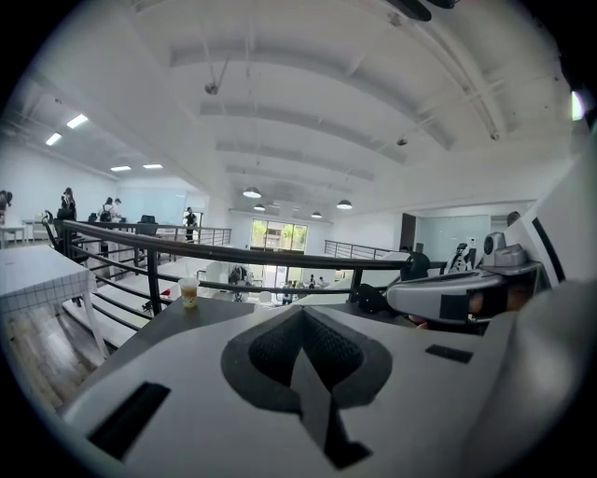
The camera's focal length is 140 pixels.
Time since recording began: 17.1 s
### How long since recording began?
17.1 s

### Would you say the dark railing seen at (x=233, y=254) or the spot at pixel (x=255, y=124) is farther from the camera?
the spot at pixel (x=255, y=124)

### How long would a straight line from the spot at pixel (x=389, y=170) to the dark railing seen at (x=233, y=254) be? A rough figure will do.
roughly 18 feet

### Range to the spot at pixel (x=389, y=170)? A rough figure will do.
roughly 13 feet

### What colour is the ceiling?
The ceiling is white.

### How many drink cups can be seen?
One drink cup can be seen.

### Tell me which of the cup seen at (x=189, y=292) and the spot at pixel (x=221, y=162) sits nearer to the lens.
the cup seen at (x=189, y=292)

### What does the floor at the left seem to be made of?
The floor seems to be made of wood planks.

